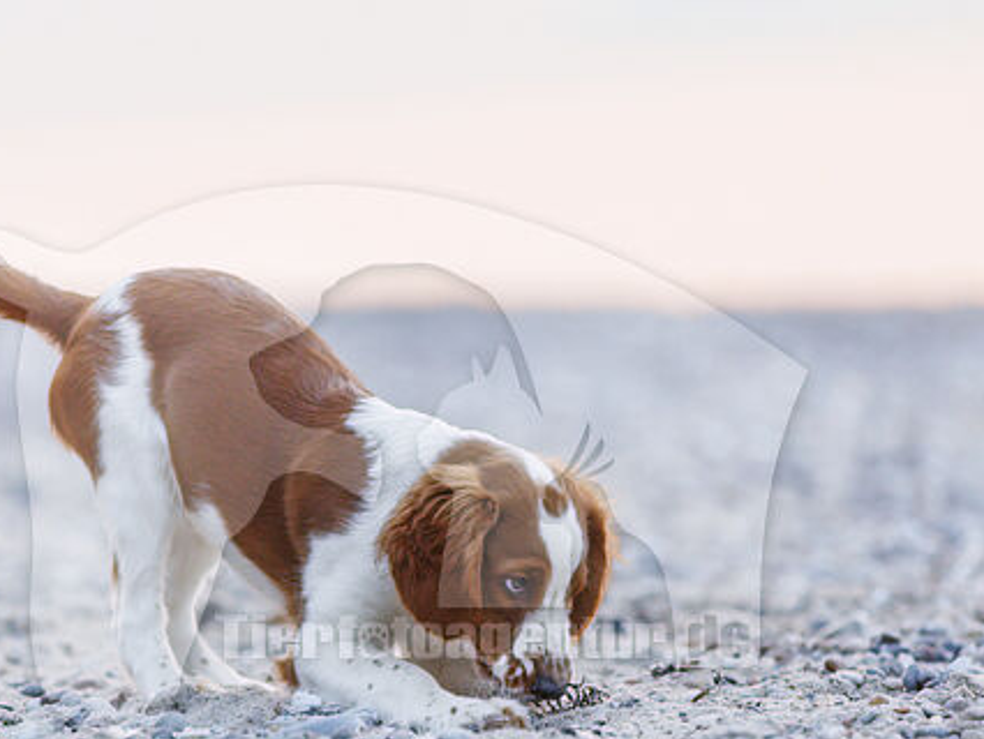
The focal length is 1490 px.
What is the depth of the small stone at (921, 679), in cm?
540.6
